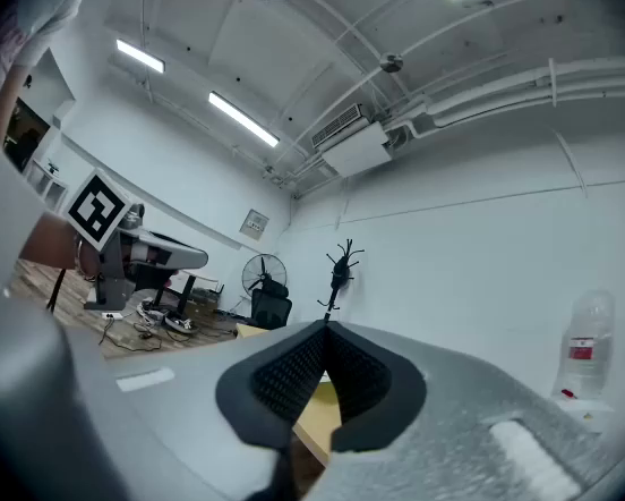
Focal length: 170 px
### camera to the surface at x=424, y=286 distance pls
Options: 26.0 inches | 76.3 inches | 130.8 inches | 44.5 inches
44.5 inches

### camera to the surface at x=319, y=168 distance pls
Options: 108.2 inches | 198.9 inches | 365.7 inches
108.2 inches

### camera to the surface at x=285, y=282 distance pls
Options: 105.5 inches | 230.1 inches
105.5 inches

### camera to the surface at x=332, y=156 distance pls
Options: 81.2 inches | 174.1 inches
81.2 inches

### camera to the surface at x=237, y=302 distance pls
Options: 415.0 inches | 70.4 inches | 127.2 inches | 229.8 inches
127.2 inches

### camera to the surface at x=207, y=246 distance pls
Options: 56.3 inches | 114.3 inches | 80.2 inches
114.3 inches

